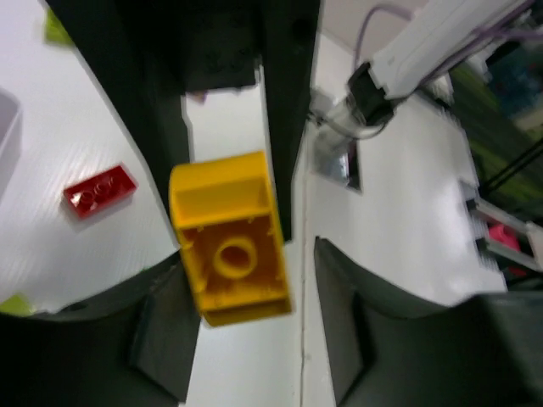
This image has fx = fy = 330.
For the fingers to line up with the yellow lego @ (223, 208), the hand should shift 1.0 centimetres to the left.
